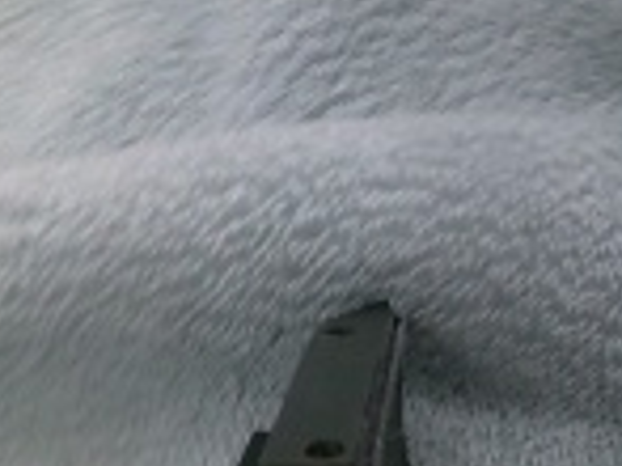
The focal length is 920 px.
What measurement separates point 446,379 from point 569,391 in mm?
15

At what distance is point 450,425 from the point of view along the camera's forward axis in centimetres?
11.1

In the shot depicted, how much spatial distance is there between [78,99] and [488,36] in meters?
0.06

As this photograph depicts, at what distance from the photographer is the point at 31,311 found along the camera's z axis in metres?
0.11

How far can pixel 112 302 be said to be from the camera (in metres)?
0.11

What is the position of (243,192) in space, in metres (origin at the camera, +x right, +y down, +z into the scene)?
(-0.007, -0.004, 0.111)

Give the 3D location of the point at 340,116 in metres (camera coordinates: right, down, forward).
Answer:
(0.005, -0.015, 0.127)

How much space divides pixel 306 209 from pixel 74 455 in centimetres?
4.0

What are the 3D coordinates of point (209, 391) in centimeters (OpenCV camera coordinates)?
(-1.2, 1.9, 11.1)

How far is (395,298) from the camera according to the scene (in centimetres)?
10.7

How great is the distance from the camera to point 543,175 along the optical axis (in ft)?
0.35

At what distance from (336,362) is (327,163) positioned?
0.097 ft

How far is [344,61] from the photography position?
0.13 metres

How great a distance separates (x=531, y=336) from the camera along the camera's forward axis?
104 millimetres

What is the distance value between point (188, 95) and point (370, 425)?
0.224 feet

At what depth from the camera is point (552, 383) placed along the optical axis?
10.7 cm

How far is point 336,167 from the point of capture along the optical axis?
111 mm

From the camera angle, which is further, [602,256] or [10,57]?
[10,57]

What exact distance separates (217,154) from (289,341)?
0.03m

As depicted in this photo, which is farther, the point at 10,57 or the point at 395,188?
the point at 10,57
